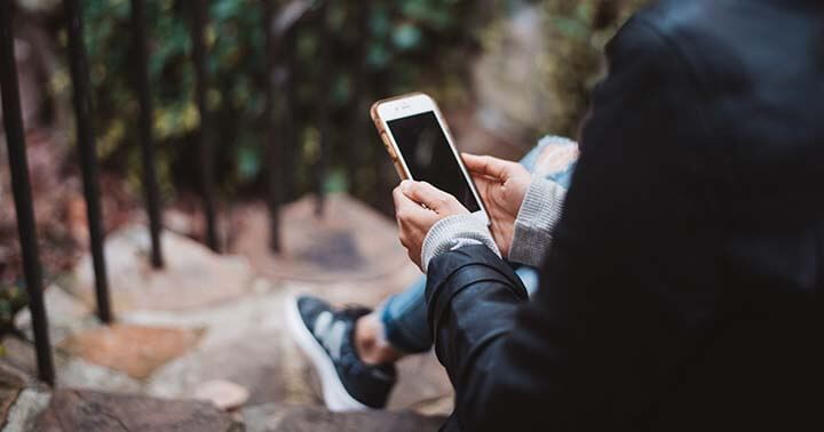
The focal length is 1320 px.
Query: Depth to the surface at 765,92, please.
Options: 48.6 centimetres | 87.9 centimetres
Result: 87.9 centimetres
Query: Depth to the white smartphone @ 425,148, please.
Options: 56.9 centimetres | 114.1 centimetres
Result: 114.1 centimetres
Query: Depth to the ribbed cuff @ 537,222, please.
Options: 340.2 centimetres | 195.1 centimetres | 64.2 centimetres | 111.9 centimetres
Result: 111.9 centimetres
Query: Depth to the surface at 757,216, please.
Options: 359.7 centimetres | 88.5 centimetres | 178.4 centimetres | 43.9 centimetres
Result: 88.5 centimetres
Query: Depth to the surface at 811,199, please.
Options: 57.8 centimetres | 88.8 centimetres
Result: 88.8 centimetres
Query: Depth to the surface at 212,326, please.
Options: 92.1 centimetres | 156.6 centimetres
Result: 156.6 centimetres
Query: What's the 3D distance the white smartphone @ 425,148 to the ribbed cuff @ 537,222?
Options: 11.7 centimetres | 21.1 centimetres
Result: 11.7 centimetres
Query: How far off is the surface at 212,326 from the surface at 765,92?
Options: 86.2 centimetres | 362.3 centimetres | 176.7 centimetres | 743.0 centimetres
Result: 86.2 centimetres
